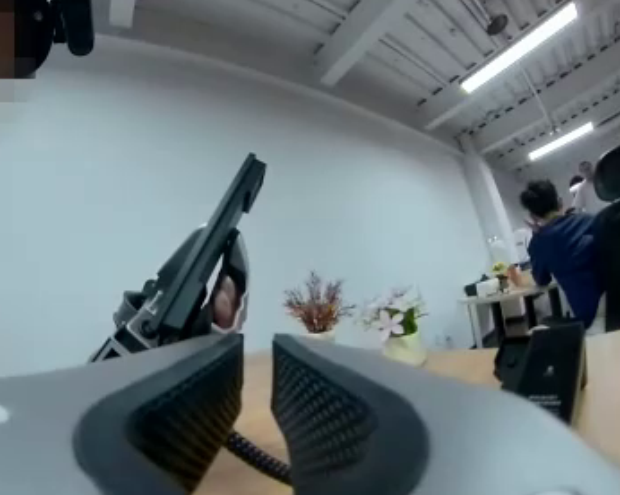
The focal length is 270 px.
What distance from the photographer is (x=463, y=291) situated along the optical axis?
2.977 metres

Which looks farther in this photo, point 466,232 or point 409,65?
point 466,232

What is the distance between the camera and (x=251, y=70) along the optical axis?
1705mm

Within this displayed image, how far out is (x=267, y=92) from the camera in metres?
1.868

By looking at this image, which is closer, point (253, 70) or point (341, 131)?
point (253, 70)

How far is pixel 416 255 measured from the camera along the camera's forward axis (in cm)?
251.5

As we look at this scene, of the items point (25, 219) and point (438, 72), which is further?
point (438, 72)

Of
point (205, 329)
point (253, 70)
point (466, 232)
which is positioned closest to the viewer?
point (205, 329)

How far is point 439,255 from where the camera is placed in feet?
9.158

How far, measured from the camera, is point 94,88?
108.5cm

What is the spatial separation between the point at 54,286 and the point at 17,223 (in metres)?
0.362

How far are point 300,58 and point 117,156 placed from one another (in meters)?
1.795

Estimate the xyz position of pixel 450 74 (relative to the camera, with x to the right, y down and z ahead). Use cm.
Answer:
(169.4, -188.6, 262.7)

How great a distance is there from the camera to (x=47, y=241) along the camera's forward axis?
90.7 centimetres

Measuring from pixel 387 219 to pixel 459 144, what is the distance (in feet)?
8.917

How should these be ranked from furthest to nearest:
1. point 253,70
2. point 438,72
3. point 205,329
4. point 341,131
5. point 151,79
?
point 438,72, point 341,131, point 253,70, point 151,79, point 205,329

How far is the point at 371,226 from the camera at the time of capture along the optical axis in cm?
220.8

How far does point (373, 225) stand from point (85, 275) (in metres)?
1.999

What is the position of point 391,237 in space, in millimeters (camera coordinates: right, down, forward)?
(698, -75, 2333)

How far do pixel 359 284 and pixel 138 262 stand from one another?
1452mm

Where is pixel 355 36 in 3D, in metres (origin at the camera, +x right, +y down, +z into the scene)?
(0.414, -1.576, 1.714)

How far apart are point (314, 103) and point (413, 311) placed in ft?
6.722

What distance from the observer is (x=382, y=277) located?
216.0cm
